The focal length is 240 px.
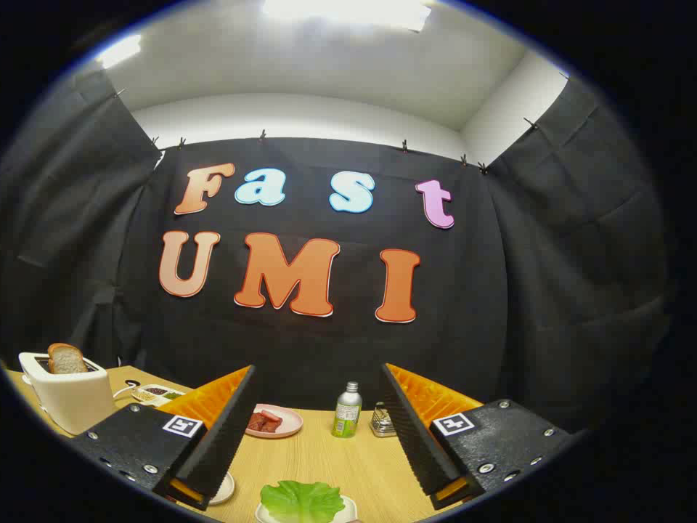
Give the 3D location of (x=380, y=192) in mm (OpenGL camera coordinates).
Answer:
(145, 352, -1011)

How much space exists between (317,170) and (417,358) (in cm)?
101.1

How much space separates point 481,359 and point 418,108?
89.26 inches

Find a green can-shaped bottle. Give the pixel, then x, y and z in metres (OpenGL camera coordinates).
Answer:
(347, 411), at (0.009, -0.398, -0.452)

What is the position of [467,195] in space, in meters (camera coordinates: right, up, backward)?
(0.603, 0.379, -1.054)

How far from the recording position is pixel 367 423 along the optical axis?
54.6 centimetres

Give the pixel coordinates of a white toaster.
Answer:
(68,396)

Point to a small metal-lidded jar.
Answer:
(382, 421)

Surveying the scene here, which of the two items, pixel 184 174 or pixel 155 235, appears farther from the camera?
pixel 184 174

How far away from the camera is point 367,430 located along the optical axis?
0.495 meters

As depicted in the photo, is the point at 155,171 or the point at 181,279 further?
the point at 155,171

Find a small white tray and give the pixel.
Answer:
(347, 511)

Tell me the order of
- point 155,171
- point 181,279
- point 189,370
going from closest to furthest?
point 189,370
point 181,279
point 155,171

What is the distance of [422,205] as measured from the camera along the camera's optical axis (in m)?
1.008

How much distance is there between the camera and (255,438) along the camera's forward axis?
37.9cm

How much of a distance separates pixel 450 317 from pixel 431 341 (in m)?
0.135

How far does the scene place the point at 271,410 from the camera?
55.0 cm

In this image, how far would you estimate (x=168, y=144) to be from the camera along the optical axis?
46.41 inches

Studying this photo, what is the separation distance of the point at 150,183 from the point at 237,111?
100.0cm

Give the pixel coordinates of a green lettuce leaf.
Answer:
[302, 500]

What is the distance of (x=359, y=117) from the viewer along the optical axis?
1587 mm

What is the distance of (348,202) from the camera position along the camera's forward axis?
982 millimetres
